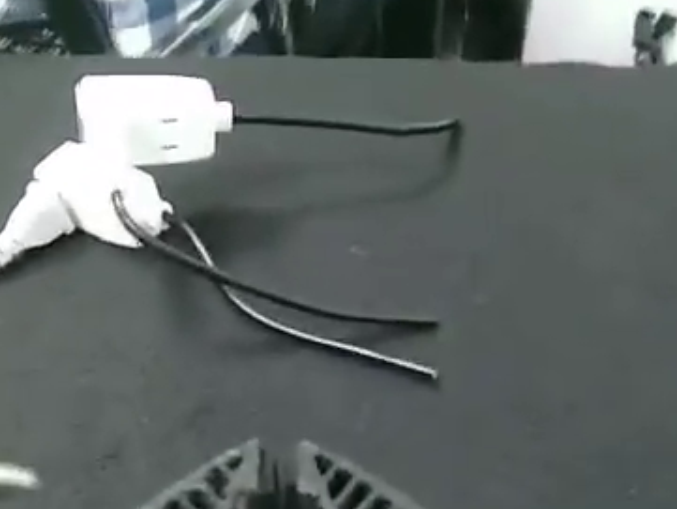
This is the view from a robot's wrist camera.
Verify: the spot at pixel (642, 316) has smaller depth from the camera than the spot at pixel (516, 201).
yep
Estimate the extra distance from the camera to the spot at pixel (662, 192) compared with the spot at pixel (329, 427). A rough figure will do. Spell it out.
three inches
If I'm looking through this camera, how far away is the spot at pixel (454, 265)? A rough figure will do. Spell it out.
twelve inches
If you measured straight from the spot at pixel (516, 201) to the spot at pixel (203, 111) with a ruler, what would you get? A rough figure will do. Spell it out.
five inches
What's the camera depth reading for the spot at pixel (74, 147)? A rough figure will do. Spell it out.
thirteen inches
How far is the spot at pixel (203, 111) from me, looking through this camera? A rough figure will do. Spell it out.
thirteen inches
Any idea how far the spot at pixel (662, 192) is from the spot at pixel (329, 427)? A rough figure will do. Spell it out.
six inches
